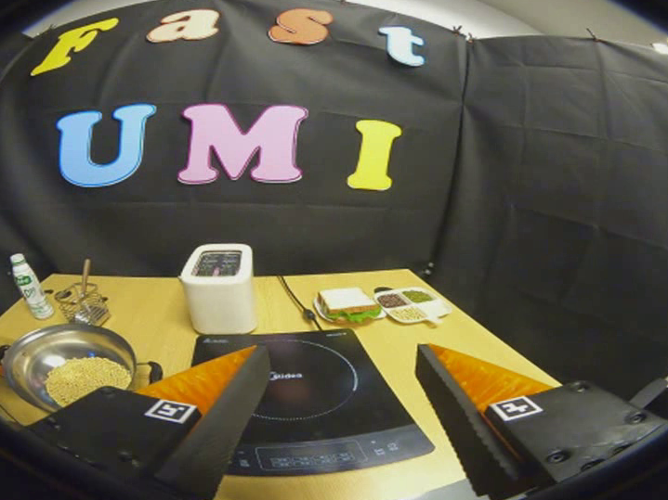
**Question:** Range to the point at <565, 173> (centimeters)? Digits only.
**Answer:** 62.2

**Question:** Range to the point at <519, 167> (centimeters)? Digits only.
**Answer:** 78.7

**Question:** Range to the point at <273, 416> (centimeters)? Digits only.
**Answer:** 28.3

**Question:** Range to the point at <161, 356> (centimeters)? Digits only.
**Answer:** 41.9

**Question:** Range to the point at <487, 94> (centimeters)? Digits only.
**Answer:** 81.5

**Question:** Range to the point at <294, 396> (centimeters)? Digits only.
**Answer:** 32.5

